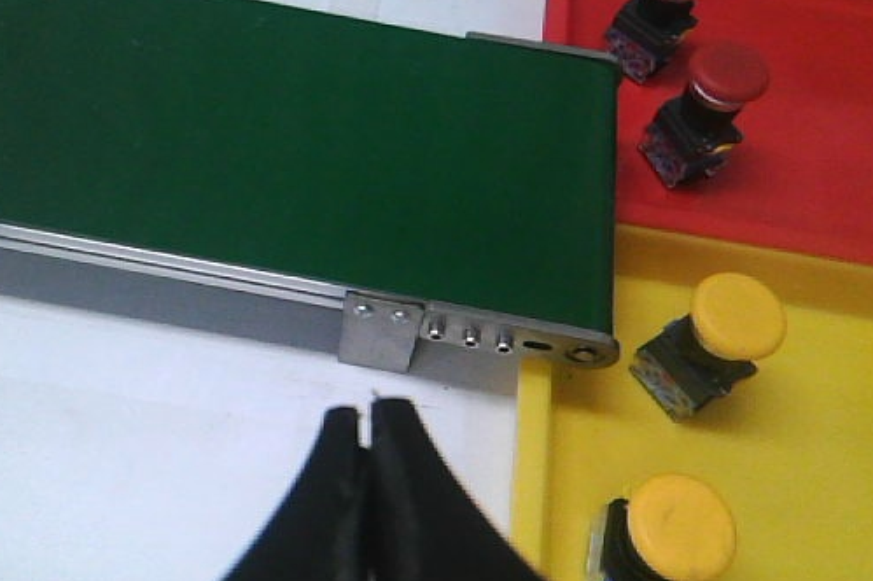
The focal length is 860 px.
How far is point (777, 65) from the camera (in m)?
0.526
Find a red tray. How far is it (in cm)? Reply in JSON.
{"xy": [824, 177], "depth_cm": 48.2}
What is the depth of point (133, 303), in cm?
41.9
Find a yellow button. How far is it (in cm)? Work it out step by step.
Pixel: (679, 525)
Edges: (628, 529), (733, 529)
Span in pixels = 733 − 628 = 105 px
Actual span ≈ 3.6 cm
Depth = focal length × actual span / span in pixels = 860 × 3.6 / 105 = 29.5 cm
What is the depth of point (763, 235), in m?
0.423
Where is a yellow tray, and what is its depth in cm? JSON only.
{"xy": [812, 448], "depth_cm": 40.1}
